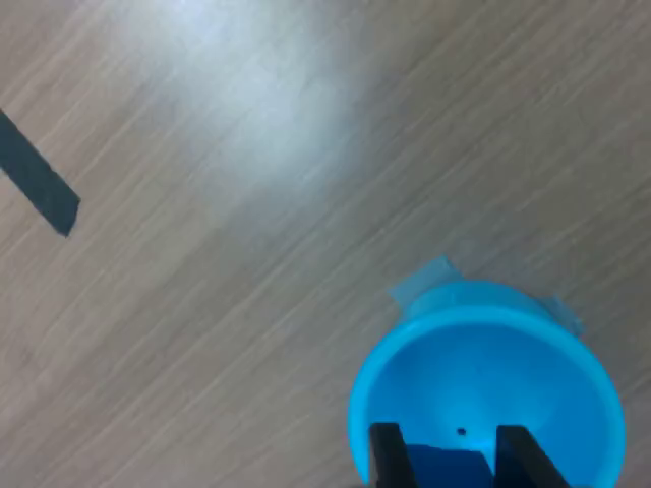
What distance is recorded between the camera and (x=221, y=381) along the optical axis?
13.21 inches

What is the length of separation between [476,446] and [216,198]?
7.00 inches

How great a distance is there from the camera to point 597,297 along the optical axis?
0.287 meters

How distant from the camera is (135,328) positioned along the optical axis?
1.116 feet

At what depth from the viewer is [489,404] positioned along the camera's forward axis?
30.2cm

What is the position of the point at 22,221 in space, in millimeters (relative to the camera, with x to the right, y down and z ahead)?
(-164, -14, 342)

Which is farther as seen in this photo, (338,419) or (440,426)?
(338,419)

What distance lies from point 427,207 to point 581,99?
0.264ft

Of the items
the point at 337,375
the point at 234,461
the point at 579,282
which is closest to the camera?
the point at 579,282

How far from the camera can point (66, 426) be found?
0.362m

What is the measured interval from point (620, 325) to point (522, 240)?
0.059m

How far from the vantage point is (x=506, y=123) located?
281 millimetres

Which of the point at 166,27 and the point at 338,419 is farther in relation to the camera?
the point at 338,419

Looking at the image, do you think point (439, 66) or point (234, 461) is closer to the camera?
point (439, 66)

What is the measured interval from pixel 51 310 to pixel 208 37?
0.174 metres

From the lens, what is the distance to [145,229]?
327 mm

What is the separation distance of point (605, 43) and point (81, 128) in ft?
0.828

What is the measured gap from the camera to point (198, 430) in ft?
1.130

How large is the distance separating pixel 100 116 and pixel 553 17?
221mm

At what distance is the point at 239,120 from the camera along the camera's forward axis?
30.6 centimetres

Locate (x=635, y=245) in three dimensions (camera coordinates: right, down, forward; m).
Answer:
(0.138, 0.000, 0.280)

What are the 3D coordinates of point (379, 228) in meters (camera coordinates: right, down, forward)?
(0.027, -0.009, 0.302)

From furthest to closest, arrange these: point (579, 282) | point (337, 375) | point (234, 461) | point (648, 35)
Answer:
1. point (234, 461)
2. point (337, 375)
3. point (579, 282)
4. point (648, 35)
